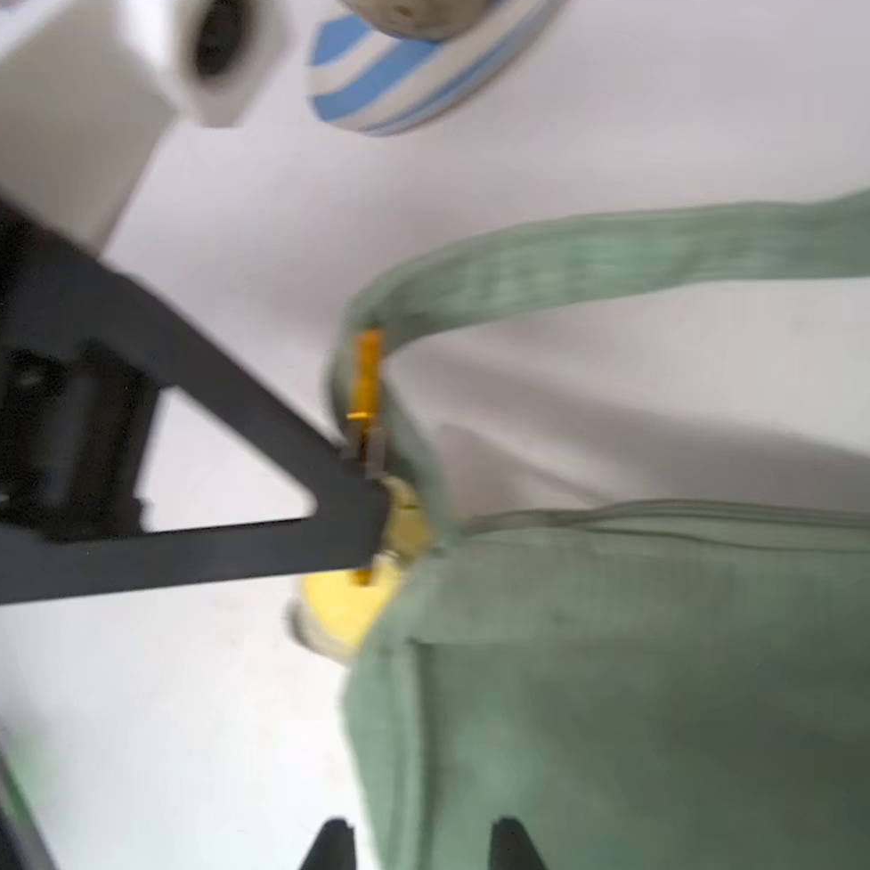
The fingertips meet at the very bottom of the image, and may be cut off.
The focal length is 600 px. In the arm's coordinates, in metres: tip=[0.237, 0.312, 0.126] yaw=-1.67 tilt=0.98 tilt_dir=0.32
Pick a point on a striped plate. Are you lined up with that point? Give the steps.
Striped plate: pixel (382, 85)
Going straight down, the gripper lands at: (614, 815)
Offset right in the picture ≈ -0.092 m
Offset up in the picture ≈ 0.370 m
Picture right, in the arm's axes = (cos(yaw), sin(yaw)) = (cos(-1.67), sin(-1.67)) = (-0.099, -0.995)
Picture up, in the arm's axes = (-sin(yaw), cos(yaw)) = (0.995, -0.099)
Move = offset right · picture right + offset up · picture up = -0.092 · (-0.099, -0.995) + 0.370 · (0.995, -0.099) = (0.377, 0.055) m
New position = tip + move = (0.237, 0.312) + (0.377, 0.055) = (0.614, 0.367) m
Length of the move = √(0.377² + 0.055²) = 0.381 m
Lined up (within 0.02 m)? 0.381 ≥ 0.02, so no
